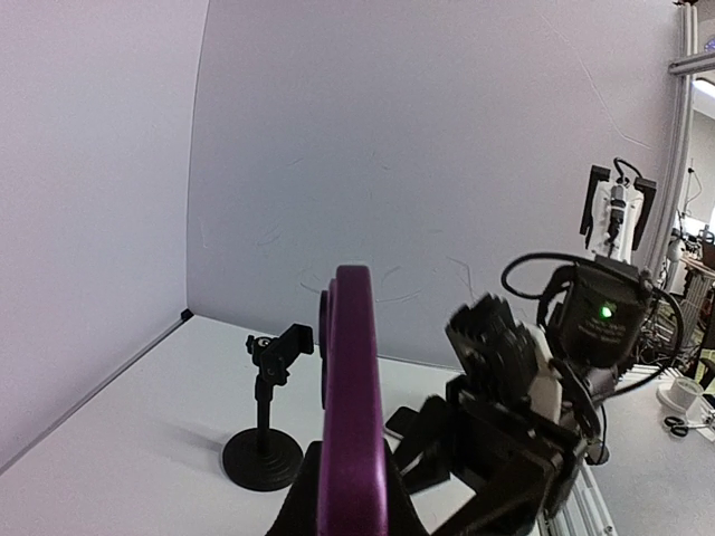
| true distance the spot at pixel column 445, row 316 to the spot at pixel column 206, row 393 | 20 inches |
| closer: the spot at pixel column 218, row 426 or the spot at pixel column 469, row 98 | The spot at pixel column 218, row 426 |
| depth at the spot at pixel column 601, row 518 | 14 inches |
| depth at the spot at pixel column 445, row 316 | 31 inches |
